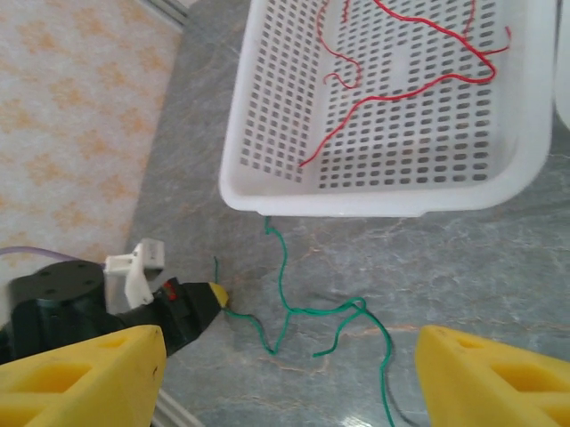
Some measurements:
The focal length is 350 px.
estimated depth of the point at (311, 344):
35.8 centimetres
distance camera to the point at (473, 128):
29.6 centimetres
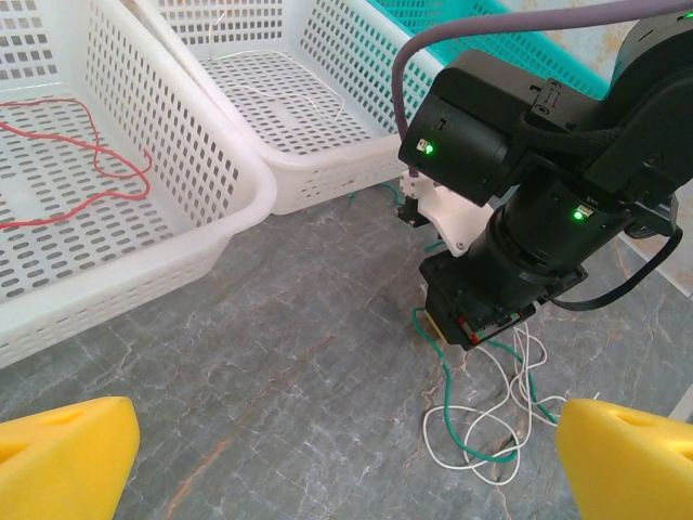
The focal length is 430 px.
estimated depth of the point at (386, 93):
50.8 centimetres
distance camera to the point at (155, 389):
28.8 centimetres
